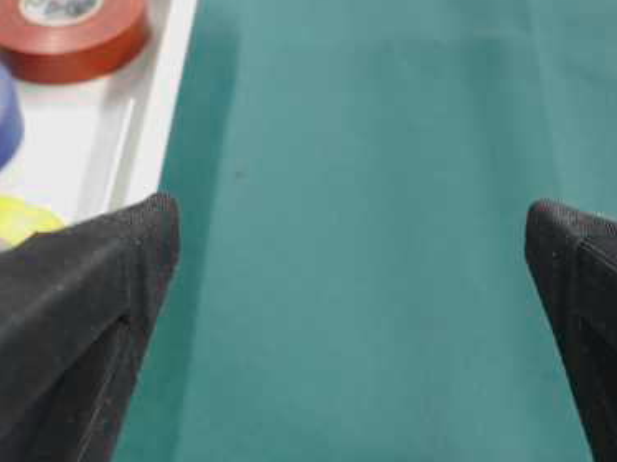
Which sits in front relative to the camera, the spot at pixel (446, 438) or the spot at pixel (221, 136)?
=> the spot at pixel (446, 438)
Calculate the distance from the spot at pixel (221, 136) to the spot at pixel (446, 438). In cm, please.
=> 16.5 centimeters
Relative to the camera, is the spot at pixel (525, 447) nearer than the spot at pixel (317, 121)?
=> yes
